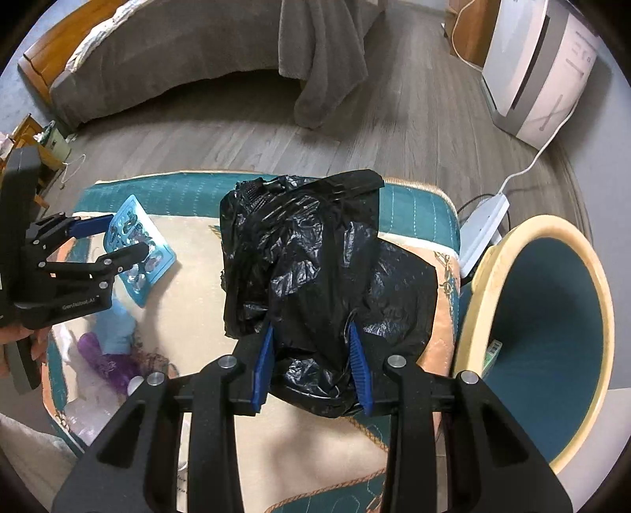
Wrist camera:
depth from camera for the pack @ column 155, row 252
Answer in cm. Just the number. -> 18.2
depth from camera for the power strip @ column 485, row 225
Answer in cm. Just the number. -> 35.2
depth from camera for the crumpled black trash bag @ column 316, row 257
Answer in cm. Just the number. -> 10.8
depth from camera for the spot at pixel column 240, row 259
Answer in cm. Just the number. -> 11.6
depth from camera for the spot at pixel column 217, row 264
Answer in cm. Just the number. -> 18.8
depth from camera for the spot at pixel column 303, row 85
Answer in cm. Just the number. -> 48.0
